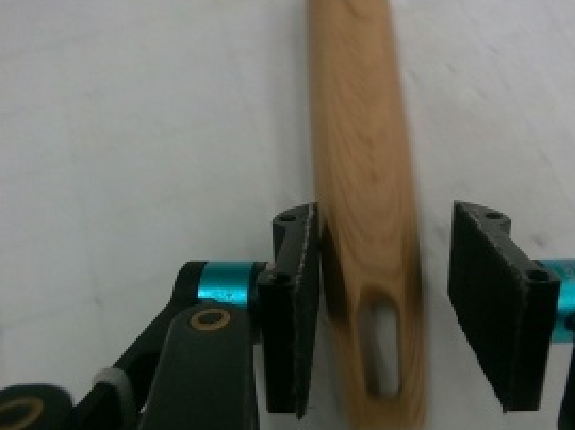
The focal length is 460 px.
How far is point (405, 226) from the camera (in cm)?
9.6
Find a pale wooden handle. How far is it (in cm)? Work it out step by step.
Location: (363, 150)
Opposite edges: (319, 203), (411, 195)
Size in the image = sqrt((411 - 319)^2 + (203 - 195)^2) = 92 px
Actual size ≈ 1.9 cm
Depth = focal length * actual size / size in the image = 460 * 1.9 / 92 = 9.5 cm
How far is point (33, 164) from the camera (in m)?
0.12
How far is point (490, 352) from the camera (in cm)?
7.8
